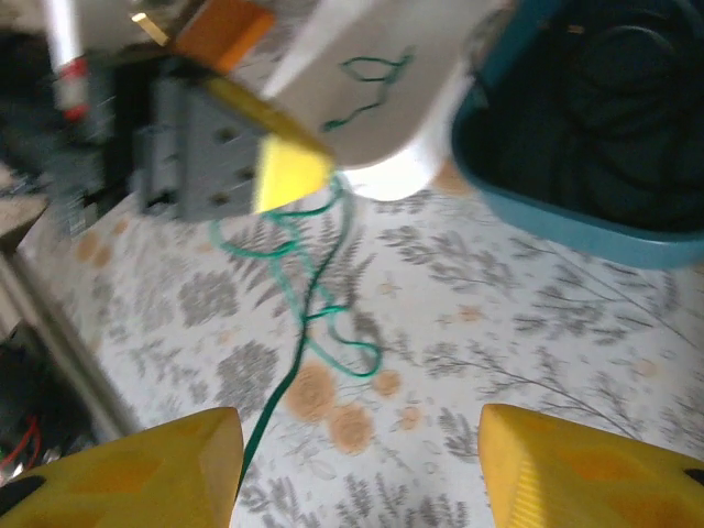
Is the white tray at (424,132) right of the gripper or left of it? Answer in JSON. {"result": "right"}
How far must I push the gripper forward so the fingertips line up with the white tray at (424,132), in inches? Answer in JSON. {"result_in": 8.0}
